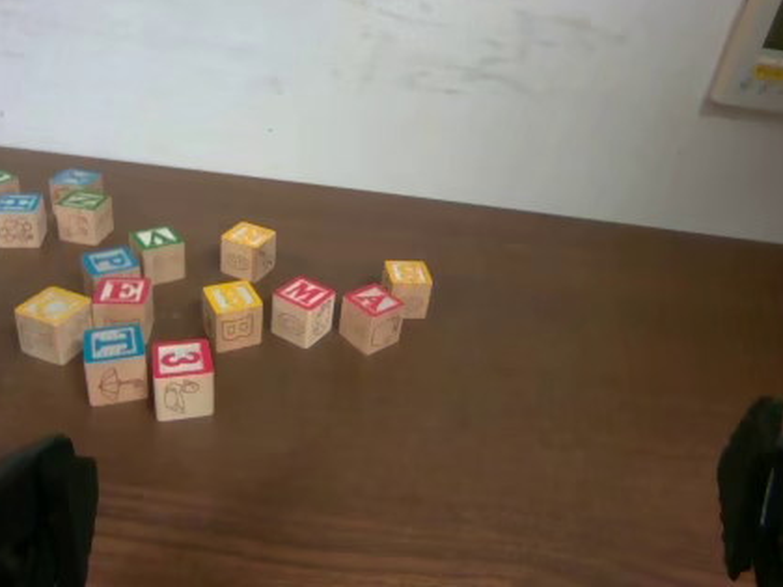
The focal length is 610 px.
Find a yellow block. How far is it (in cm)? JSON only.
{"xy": [230, 297], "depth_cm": 38.2}
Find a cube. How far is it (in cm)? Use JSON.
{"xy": [185, 373], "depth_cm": 31.6}
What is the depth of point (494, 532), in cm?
29.2
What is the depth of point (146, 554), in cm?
25.8
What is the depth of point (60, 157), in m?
0.602
